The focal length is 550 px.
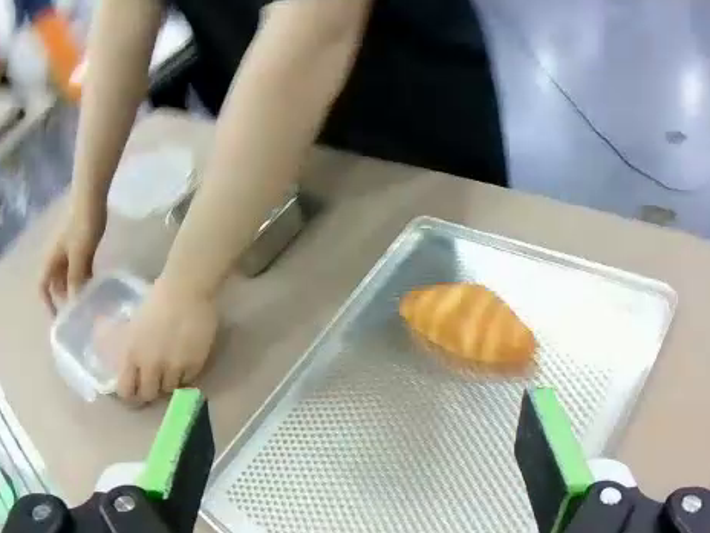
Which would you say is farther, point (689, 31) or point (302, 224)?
point (689, 31)

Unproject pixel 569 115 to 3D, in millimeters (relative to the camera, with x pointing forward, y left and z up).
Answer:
(2047, -860, 597)

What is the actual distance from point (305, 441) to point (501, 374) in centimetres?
19.2

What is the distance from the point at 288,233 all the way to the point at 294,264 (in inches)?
1.58

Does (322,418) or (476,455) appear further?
(322,418)

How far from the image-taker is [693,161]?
1673mm

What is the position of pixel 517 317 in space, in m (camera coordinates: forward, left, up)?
(0.483, -0.146, -0.047)

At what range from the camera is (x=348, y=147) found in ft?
2.692

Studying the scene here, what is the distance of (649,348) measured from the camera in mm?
442

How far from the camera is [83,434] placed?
606 millimetres

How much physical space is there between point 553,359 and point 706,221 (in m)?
1.406

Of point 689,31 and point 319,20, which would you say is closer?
point 319,20

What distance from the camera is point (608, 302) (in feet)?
1.612

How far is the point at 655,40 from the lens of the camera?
86.96 inches

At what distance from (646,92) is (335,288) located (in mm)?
1971

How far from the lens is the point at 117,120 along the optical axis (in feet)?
2.296

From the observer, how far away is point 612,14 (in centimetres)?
247.0

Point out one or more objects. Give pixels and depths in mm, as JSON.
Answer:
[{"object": "tray", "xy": [380, 477], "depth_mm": 457}, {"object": "croissant", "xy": [470, 322], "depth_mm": 479}]
